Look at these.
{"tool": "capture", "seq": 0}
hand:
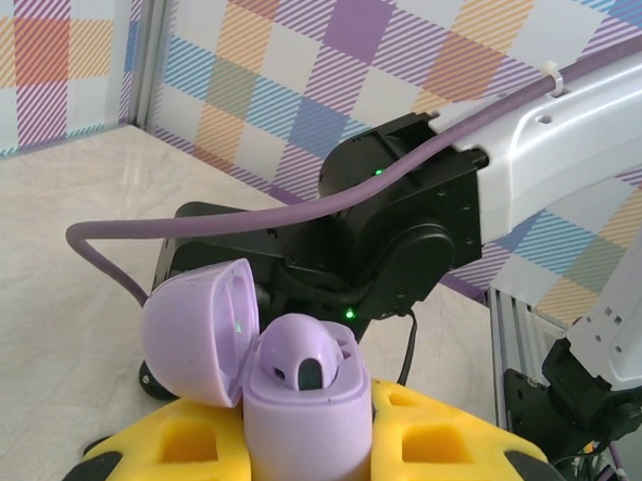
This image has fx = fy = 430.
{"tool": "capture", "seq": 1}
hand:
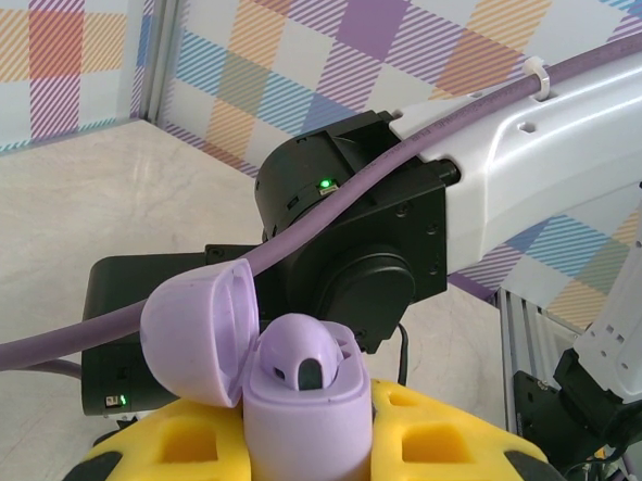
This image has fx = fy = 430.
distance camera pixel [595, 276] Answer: Approximately 70.5 cm
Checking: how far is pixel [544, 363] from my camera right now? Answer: Approximately 62.0 cm
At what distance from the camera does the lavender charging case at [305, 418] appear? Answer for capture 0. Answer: Approximately 6.2 cm
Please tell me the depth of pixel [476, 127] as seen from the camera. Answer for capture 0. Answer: Approximately 20.3 cm
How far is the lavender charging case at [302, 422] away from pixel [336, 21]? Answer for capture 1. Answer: Approximately 72.2 cm
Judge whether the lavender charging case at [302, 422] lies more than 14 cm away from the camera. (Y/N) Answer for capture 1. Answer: N
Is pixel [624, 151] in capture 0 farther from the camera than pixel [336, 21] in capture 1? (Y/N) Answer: N
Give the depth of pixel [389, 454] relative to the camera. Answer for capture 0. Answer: Approximately 6.4 cm
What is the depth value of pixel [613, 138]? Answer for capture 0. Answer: Approximately 20.8 cm
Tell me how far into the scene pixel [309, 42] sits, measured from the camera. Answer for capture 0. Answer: Approximately 69.7 cm
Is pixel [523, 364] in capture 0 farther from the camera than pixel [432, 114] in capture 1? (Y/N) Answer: Y
